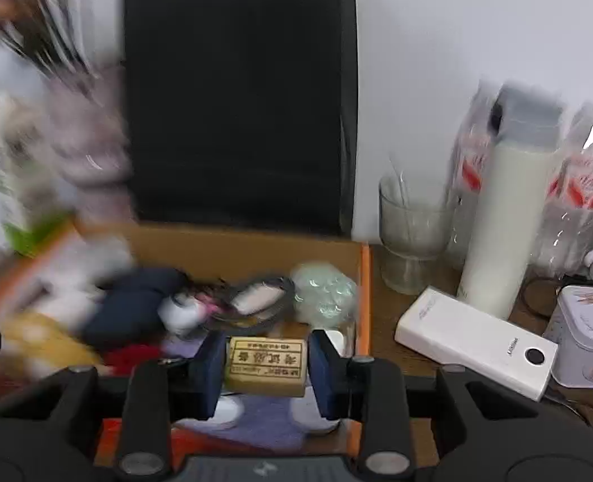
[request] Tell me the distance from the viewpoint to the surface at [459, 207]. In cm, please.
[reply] Its depth is about 43 cm.
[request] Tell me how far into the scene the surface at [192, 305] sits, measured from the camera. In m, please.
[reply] I'd say 0.40 m.
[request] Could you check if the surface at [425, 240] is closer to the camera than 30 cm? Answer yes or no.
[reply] no
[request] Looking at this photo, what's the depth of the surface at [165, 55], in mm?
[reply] Its depth is about 387 mm.
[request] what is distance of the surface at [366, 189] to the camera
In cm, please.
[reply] Roughly 52 cm from the viewpoint.
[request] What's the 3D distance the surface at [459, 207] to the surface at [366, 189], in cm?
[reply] They're about 13 cm apart.
